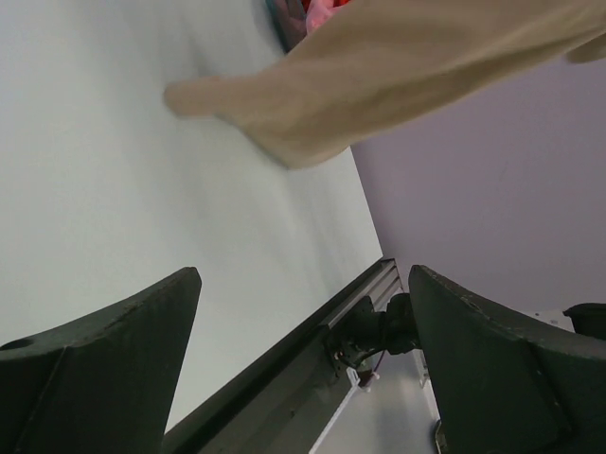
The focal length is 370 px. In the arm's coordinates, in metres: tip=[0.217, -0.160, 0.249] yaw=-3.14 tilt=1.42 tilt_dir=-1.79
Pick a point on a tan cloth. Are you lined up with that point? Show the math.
Tan cloth: pixel (388, 61)
Where the gripper would land, going straight down: (44, 332)
Offset right in the picture ≈ 0.161 m
Offset up in the picture ≈ 0.272 m
Picture right, in the arm's axes = (cos(yaw), sin(yaw)) = (cos(-3.14), sin(-3.14)) = (-1.000, -0.002)
Picture up, in the arm's axes = (-sin(yaw), cos(yaw)) = (0.002, -1.000)
Move = offset right × picture right + offset up × picture up = 0.161 × (-1.000, -0.002) + 0.272 × (0.002, -1.000) = (-0.160, -0.272) m
Target = tip + move = (0.217, -0.160) + (-0.160, -0.272) = (0.057, -0.432) m
Length of the move = √((-0.160)² + (-0.272)²) = 0.316 m
Lined up (within 0.02 m)? 0.316 ≥ 0.02, so no
